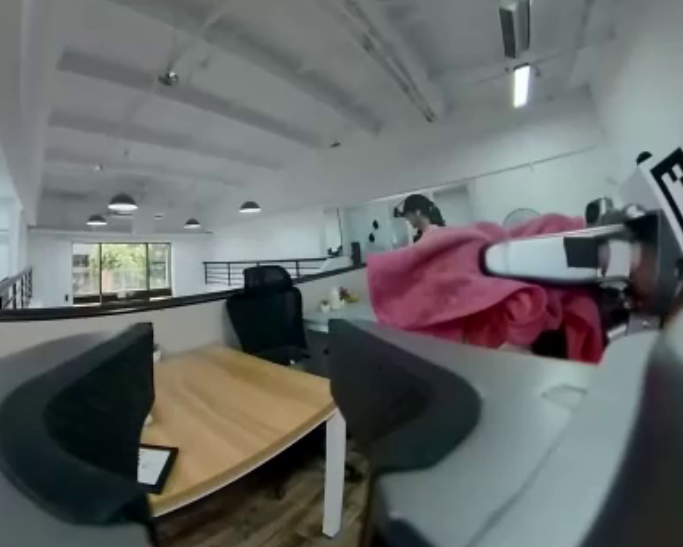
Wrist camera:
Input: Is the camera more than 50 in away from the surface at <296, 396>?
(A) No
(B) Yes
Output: A
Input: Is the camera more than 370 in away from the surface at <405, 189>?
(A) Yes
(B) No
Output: B
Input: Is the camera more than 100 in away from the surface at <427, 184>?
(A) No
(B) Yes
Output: B
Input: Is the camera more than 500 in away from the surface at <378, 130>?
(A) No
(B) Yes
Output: A
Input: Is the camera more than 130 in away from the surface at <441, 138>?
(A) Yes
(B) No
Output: A
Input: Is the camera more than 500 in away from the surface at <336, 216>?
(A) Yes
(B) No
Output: B
